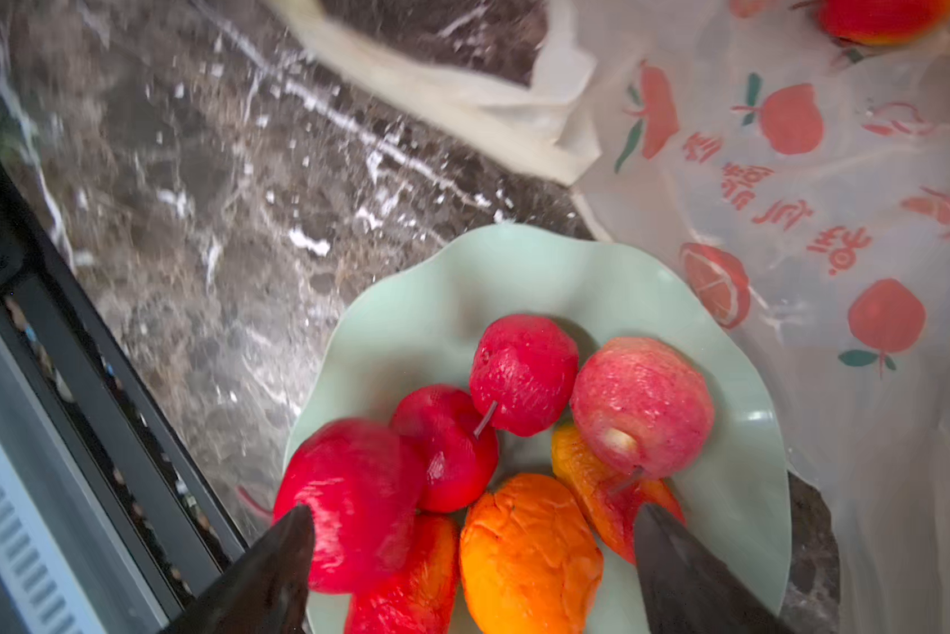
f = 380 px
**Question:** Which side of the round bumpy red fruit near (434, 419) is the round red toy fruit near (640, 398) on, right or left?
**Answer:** right

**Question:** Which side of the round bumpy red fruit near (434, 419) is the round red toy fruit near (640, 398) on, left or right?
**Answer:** right

